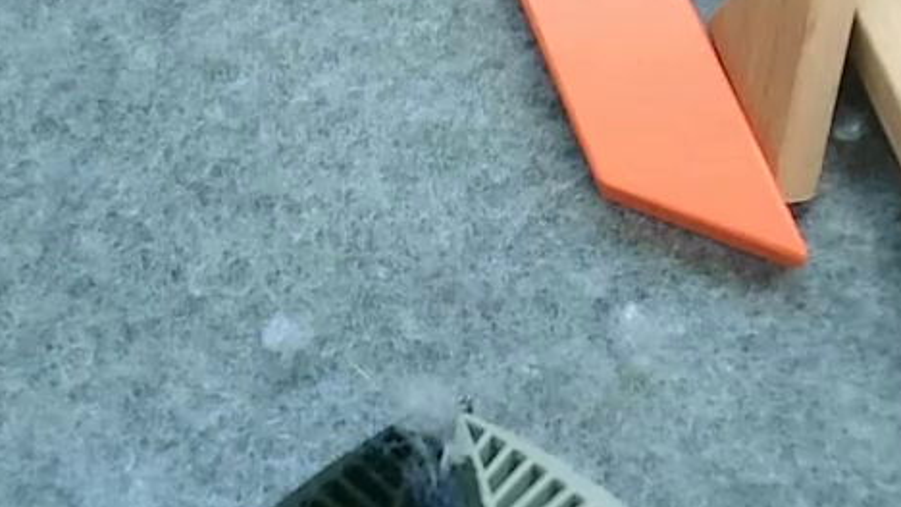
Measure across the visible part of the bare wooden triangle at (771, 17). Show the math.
Physical size ~ 2.3 cm
Edge pixels: (718, 6), (850, 35)
Size in pixels = sqrt((850 - 718)**2 + (35 - 6)**2) = 135 px
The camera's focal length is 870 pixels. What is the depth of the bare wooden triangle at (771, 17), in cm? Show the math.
Distance = focal length * physical size / size in pixels = 870 * 2.3 / 135 = 14.8 cm
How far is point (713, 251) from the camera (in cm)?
14.6
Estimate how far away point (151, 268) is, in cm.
16.7
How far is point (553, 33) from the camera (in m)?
0.15
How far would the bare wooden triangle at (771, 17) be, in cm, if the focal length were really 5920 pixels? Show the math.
Distance = focal length * physical size / size in pixels = 5920 * 2.3 / 135 = 100.9 cm
